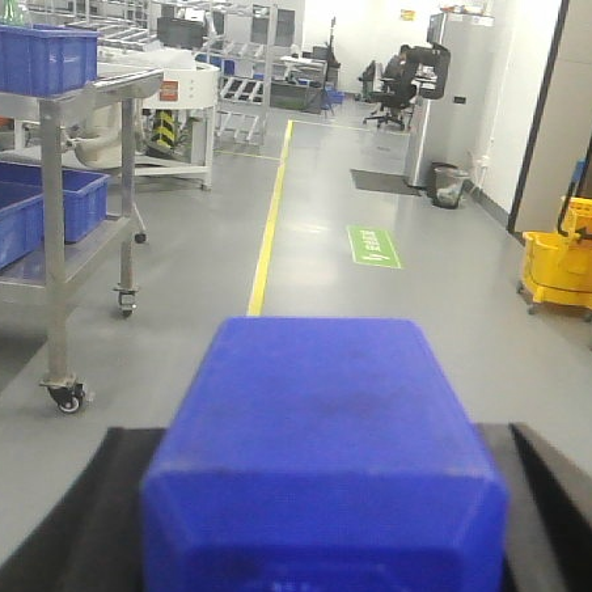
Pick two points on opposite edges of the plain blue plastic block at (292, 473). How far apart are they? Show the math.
Physical size: about 3.9 cm
Edge pixels: (147, 473), (498, 473)
Apparent size = 498 - 147 = 351 px
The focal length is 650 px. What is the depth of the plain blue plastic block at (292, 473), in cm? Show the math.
Distance from the camera = focal length * physical size / apparent size = 650 * 3.9 / 351 = 7.2 cm
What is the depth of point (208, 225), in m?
3.66
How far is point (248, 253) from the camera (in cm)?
330.6
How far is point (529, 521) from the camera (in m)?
0.09
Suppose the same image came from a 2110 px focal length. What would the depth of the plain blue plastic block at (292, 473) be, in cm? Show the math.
Distance from the camera = focal length * physical size / apparent size = 2110 * 3.9 / 351 = 23.4 cm
